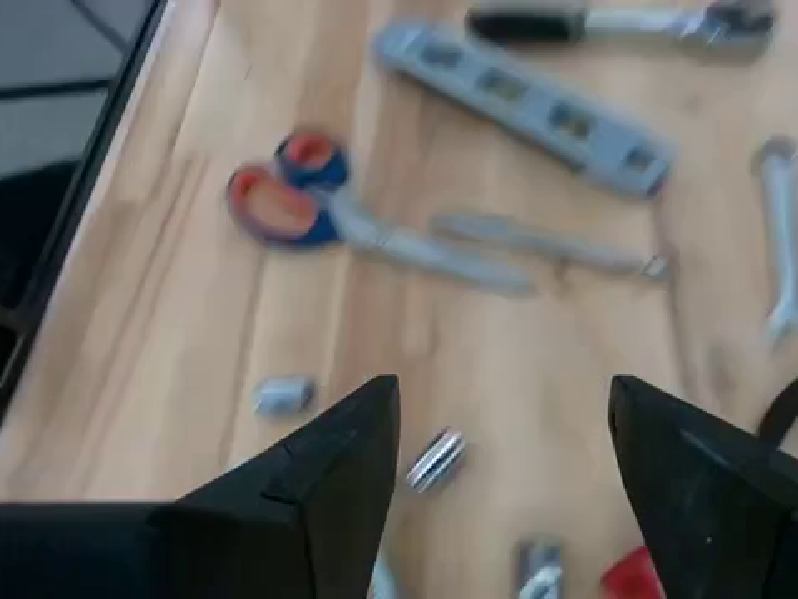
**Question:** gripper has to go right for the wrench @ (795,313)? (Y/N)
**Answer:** Y.

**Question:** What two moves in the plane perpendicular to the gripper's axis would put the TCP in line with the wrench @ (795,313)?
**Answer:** Right 15.4 cm, down 4.0 cm.

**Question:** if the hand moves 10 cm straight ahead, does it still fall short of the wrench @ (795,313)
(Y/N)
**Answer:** Y.

